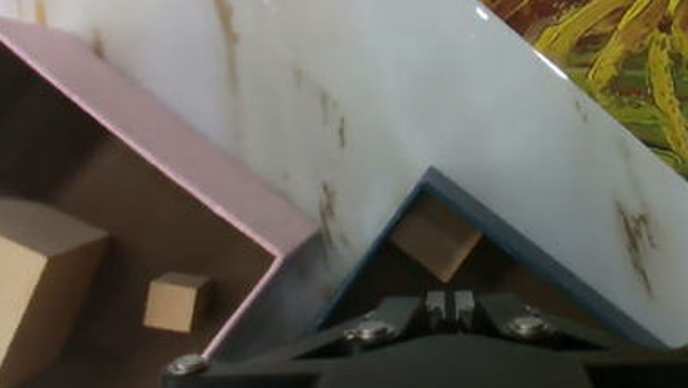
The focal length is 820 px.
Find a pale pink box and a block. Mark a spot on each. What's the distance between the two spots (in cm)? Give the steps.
Pale pink box: at (22, 124), depth ≈ 36.4 cm
Block: at (180, 291), depth ≈ 34.1 cm
Offset in the image plane ≈ 10.3 cm
Depth offset = 36.4 - 34.1 = 2.3 cm
Total distance = sqrt(offset in the image plane^2 + depth offset^2) = sqrt(10.3^2 + 2.3^2) = 10.6 cm
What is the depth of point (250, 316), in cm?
36.4
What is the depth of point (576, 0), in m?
0.367
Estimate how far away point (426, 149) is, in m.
0.366
